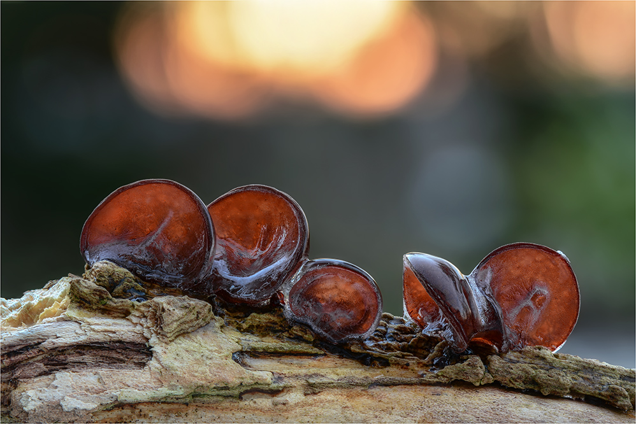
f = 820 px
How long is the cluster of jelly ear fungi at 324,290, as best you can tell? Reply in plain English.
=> Around 4.5 inches long.
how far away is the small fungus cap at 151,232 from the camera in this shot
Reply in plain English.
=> It's roughly 7.3 inches from the lens.
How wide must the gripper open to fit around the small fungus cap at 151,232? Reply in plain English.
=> Looks like 1.2 inches.
